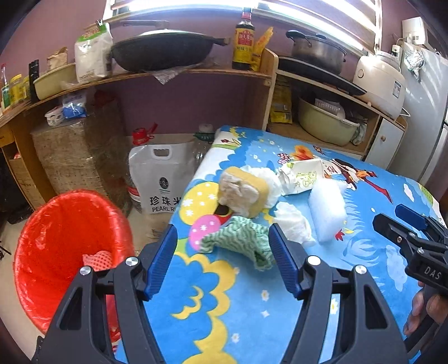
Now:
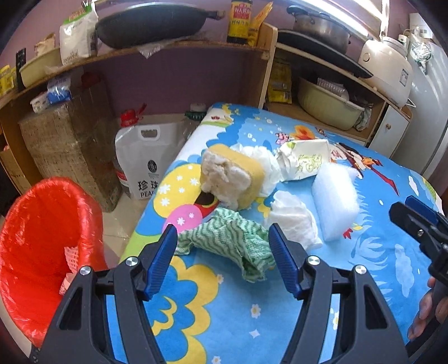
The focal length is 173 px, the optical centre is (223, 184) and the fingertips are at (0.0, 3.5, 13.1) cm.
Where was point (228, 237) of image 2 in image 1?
[243, 236]
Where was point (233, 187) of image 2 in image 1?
[245, 200]
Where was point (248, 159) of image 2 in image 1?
[256, 178]
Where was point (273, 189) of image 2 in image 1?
[275, 201]
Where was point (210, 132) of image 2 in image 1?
[222, 154]
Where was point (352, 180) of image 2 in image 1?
[342, 193]
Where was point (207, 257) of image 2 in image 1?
[226, 254]
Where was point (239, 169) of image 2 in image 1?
[250, 187]
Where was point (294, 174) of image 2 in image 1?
[292, 189]
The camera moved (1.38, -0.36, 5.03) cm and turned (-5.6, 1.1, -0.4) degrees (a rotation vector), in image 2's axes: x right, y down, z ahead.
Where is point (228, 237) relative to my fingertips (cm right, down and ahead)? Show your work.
Match in image 1: (243, 236)
Lens distortion: small
Without the rotation = (243, 236) rotated by (5.6, -1.1, 0.4) degrees = (239, 218)
Shift in y = 218 - 237 = -19 px
Pixels from centre = 218 - 184 = 34 px
Depth = (focal length × move down - pixels from centre × move ahead) / shift = (173 × (-0.36) - 34 × 5.03) / (-19) = (-62.28 - 171.02) / (-19) = -233.3 / (-19) = 12.3 cm
Right of the camera = (x - centre x) × depth / focal length = (228 - 223) × 12.3 / 173 = 0.4 cm
Down from the camera = (y - centre y) × depth / focal length = (237 - 184) × 12.3 / 173 = 3.8 cm
Offset = (right, down, depth) - fingertips = (0.4, 3.8, 12.3) - (0.0, 3.5, 13.1) = (0.4, 0.3, -0.8) cm
Between the fingers? yes
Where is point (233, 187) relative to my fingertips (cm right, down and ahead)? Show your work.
Match in image 1: (245, 200)
Lens distortion: small
Without the rotation = (245, 200) rotated by (5.6, -1.1, 0.4) degrees = (241, 183)
Shift in x = 241 - 233 = 8 px, too small to triangulate
Depth by eye ≈ 16.5 cm
Right of the camera = (x - centre x) × depth / focal length = (233 - 223) × 16.5 / 173 = 1.0 cm
Down from the camera = (y - centre y) × depth / focal length = (187 - 184) × 16.5 / 173 = 0.3 cm
Offset = (right, down, depth) - fingertips = (1.0, 0.3, 16.5) - (0.0, 3.5, 13.1) = (1.0, -3.2, 3.4) cm
Between the fingers? no
